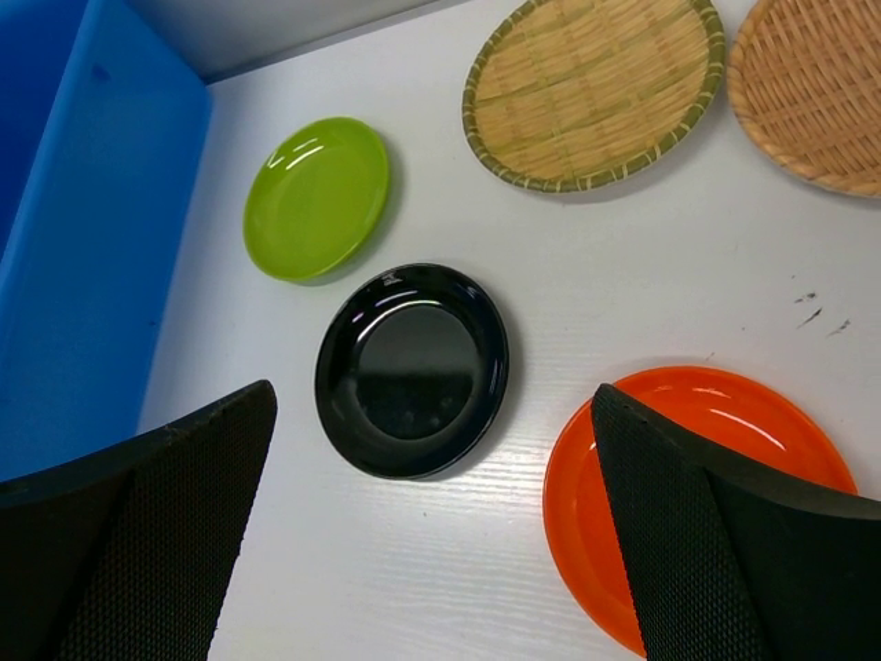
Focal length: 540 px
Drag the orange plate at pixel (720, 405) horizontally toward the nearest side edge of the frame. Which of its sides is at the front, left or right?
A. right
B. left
A
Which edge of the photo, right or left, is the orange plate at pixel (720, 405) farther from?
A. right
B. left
B
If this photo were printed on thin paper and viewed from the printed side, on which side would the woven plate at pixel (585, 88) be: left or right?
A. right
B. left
A
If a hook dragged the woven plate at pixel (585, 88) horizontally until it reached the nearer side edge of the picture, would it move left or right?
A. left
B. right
B
